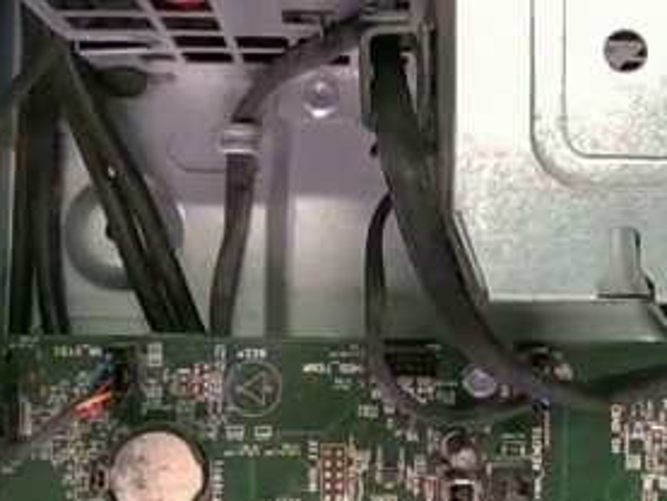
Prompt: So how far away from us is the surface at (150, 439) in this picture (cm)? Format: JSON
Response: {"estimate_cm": 20.9}

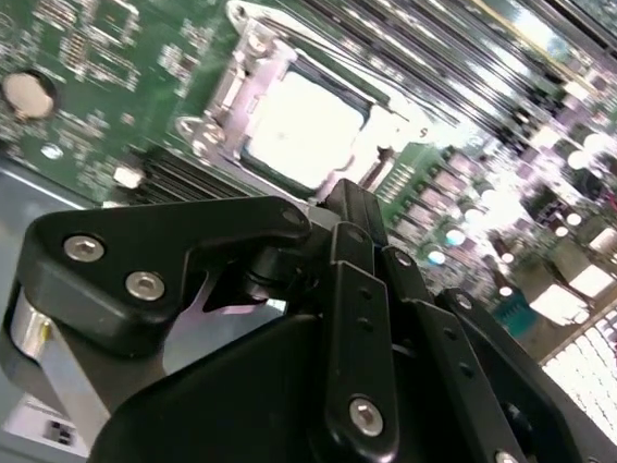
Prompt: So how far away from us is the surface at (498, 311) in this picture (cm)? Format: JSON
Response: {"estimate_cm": 24.9}

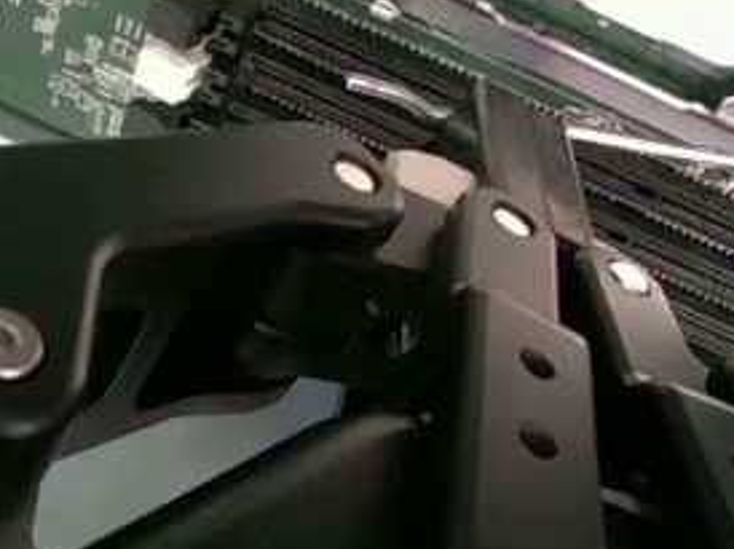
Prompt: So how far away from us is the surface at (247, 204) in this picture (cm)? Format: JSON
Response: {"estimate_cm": 10.1}

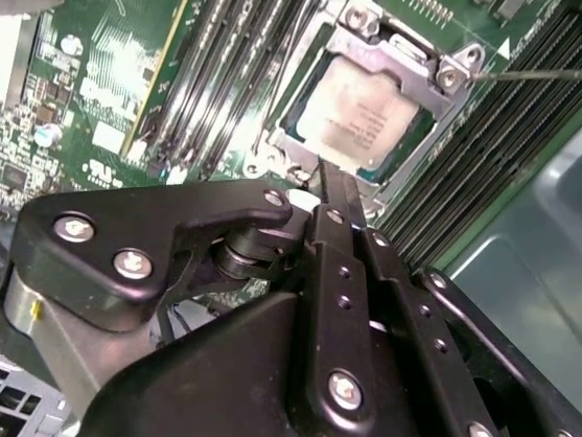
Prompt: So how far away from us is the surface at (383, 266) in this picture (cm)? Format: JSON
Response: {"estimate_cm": 11.5}

